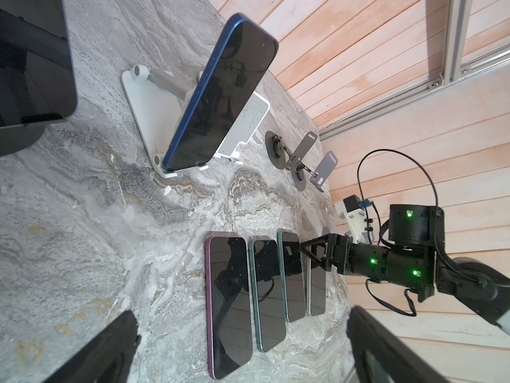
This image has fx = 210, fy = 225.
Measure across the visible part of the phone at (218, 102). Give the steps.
Actual size ≈ 14.4 cm
Opposite edges: (186, 168), (257, 25)
Size in the image = √((257 − 186)² + (168 − 25)²) = 160 px
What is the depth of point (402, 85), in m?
0.661
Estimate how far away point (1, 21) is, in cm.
10.0
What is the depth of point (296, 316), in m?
0.387
